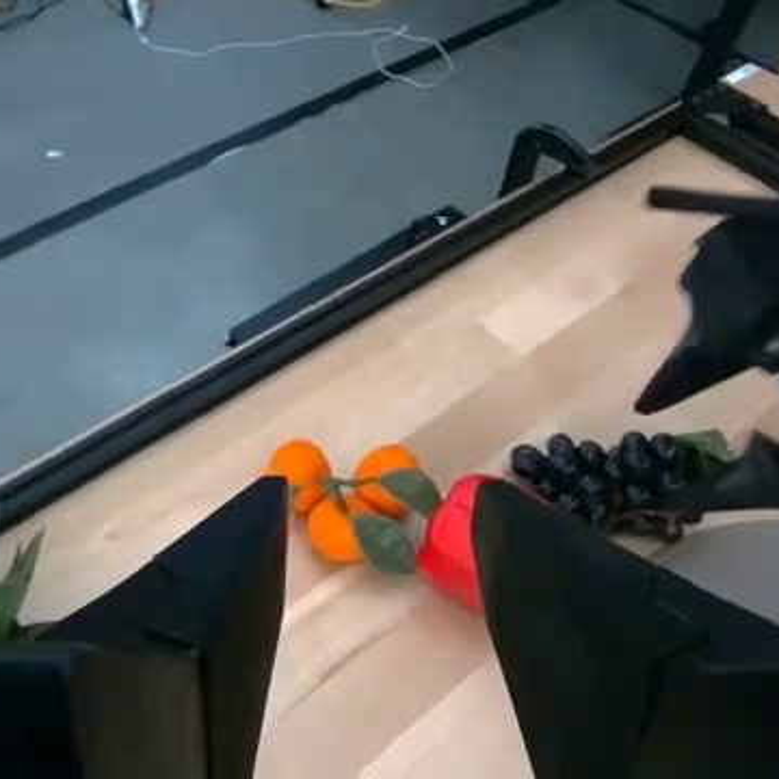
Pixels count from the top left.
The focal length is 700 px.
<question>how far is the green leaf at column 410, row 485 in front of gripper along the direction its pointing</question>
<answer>Roughly 29.1 centimeters</answer>
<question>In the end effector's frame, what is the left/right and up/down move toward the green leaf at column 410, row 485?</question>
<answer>4.6 centimeters right and 14.4 centimeters down</answer>
